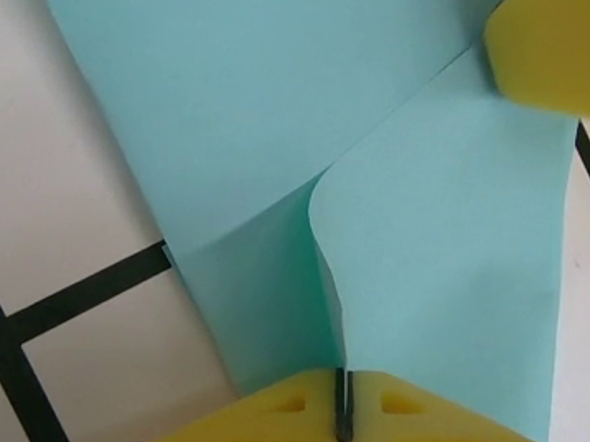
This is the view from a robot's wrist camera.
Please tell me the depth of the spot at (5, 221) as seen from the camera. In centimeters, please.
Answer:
8.6cm
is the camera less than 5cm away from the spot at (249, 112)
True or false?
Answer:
false
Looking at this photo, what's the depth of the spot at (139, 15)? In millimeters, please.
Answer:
93mm
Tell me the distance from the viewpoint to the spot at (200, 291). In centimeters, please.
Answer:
9.4cm
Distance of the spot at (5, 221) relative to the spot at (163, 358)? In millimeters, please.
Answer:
27mm
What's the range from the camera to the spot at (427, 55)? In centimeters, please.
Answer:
10.8cm
